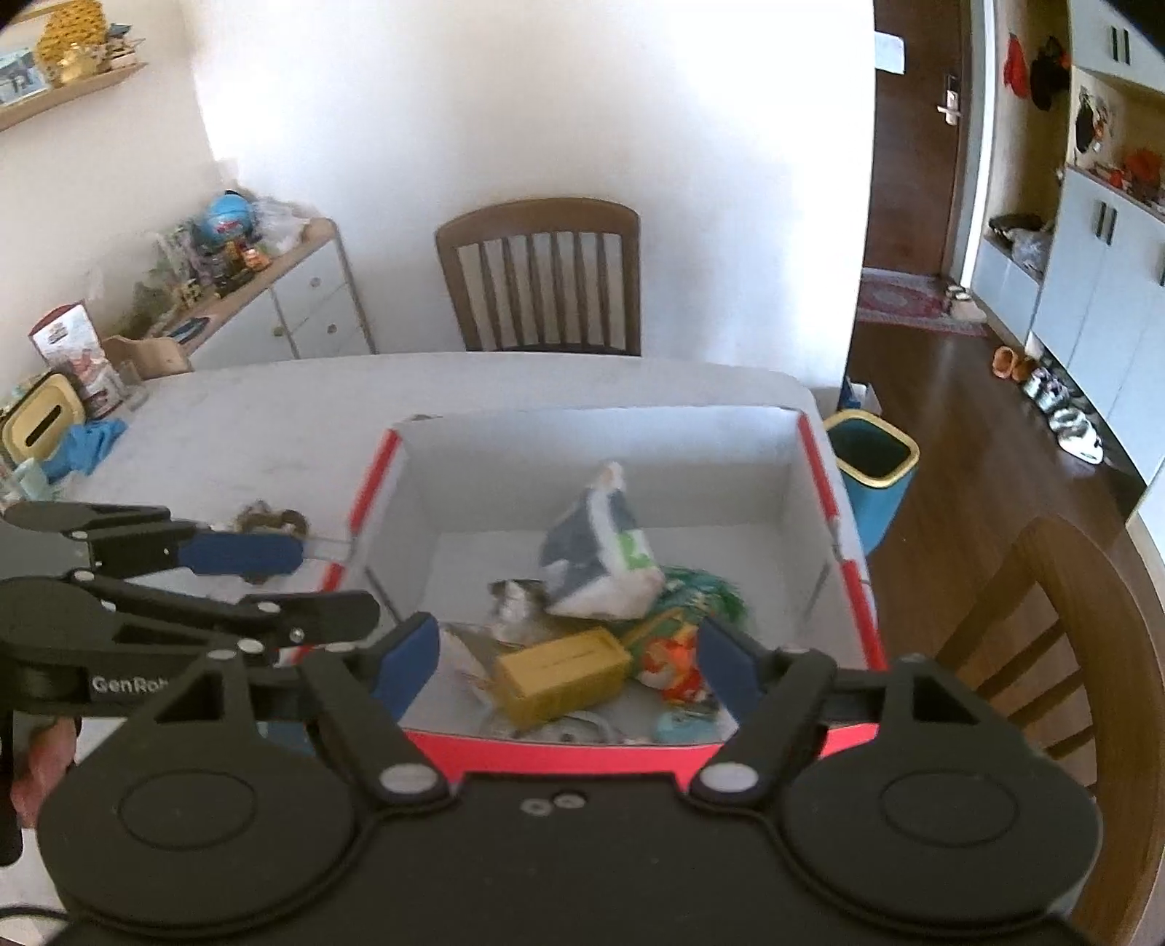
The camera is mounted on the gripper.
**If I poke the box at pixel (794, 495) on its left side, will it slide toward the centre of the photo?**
No.

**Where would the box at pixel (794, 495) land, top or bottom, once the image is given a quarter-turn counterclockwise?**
Top.

